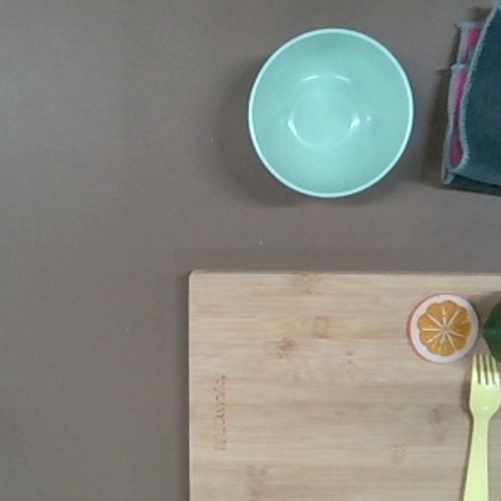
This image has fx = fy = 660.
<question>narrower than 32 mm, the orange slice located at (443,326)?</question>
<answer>no</answer>
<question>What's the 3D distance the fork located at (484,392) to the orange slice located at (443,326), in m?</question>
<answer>0.066 m</answer>
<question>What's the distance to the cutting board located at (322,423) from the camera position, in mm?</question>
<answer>566 mm</answer>
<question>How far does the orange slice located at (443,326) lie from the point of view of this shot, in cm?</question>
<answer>54.2 cm</answer>
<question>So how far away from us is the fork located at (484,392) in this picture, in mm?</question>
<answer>546 mm</answer>
